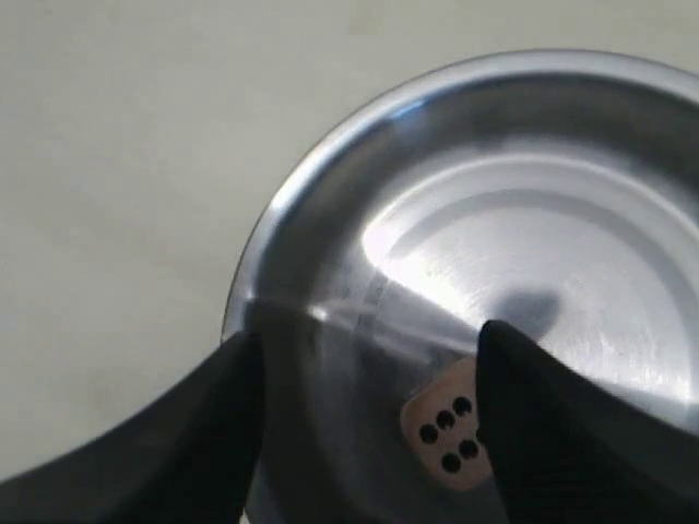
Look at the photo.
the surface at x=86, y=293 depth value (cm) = 23.1
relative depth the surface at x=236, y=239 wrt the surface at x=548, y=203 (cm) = 3.0
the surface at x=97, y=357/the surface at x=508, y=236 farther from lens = surface at x=97, y=357
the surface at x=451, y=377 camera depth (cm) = 16.4
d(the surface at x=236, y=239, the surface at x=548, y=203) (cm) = 11.9
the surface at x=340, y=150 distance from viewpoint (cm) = 16.6
